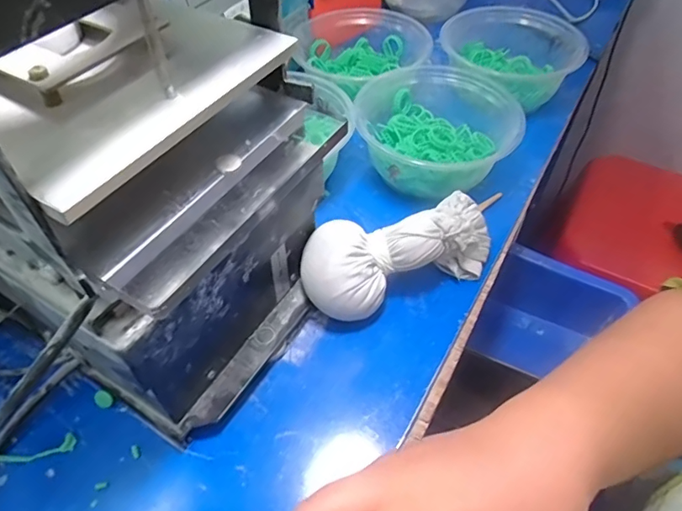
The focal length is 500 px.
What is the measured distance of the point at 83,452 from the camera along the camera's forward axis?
0.294 metres

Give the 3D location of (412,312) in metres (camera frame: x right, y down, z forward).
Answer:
(0.051, 0.040, 0.355)

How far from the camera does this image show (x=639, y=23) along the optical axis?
30.34 inches

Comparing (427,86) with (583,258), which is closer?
(427,86)

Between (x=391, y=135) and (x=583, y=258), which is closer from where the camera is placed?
(x=391, y=135)

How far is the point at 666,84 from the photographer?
35.46 inches

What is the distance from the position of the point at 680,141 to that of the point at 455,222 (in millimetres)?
807

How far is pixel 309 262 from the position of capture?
323 millimetres

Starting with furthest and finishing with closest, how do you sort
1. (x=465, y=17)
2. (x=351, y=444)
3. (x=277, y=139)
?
1. (x=465, y=17)
2. (x=351, y=444)
3. (x=277, y=139)

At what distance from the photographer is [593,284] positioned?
1.453 feet

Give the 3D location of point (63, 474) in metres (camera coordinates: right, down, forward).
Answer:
(-0.159, 0.126, 0.287)

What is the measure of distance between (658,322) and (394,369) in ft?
0.538

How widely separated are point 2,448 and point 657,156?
1.080 metres

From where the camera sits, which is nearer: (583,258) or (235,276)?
(235,276)

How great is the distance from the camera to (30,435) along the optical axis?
0.983 ft

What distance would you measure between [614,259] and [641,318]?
49.0cm

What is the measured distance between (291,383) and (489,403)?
9.00 inches

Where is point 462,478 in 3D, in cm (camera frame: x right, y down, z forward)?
(4.6, 8.5, 19.1)

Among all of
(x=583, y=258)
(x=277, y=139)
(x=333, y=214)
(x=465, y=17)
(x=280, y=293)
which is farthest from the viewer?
(x=583, y=258)

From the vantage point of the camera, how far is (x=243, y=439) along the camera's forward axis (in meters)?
0.298

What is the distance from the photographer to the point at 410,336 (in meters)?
0.343

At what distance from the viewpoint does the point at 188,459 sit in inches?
11.44

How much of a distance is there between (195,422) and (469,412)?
27.4cm
